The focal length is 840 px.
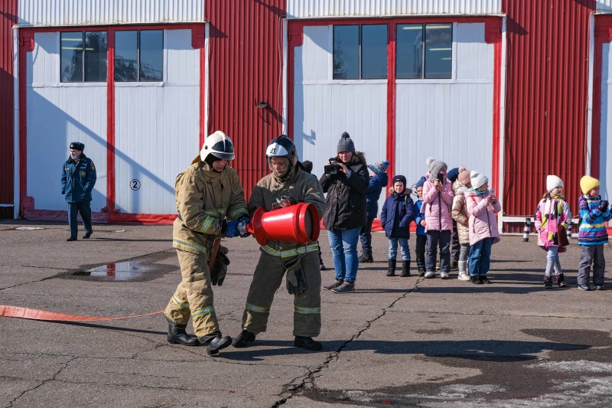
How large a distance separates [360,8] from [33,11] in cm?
789

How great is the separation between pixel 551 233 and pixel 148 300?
506cm

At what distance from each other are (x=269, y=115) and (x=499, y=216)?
5.50 m

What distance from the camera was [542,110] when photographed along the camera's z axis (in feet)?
58.1

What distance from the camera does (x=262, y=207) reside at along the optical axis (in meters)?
7.13

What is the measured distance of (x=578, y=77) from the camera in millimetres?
17531

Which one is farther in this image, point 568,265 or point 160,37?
point 160,37

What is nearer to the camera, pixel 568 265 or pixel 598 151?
pixel 568 265

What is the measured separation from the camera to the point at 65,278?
10961mm

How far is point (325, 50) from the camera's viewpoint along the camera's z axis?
18.7m

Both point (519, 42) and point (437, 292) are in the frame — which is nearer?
point (437, 292)

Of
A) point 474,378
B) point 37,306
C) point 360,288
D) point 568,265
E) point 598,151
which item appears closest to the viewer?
point 474,378

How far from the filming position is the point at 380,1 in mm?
18344

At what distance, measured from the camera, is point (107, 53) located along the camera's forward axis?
19797 mm

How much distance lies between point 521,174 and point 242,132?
6214 millimetres

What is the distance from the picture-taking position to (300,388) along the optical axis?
19.1 ft

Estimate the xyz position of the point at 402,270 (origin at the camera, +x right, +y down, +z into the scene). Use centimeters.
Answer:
(136, 95, 1198)

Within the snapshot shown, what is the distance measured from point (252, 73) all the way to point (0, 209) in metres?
7.13

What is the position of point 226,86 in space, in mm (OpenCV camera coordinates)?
(-1797, -2674, 19141)

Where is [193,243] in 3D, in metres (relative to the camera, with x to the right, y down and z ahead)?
(-0.93, 0.32, 6.92)

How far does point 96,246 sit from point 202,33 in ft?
21.8

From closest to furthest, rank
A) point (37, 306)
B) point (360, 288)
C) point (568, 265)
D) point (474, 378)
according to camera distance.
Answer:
point (474, 378)
point (37, 306)
point (360, 288)
point (568, 265)

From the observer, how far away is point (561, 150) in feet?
57.9
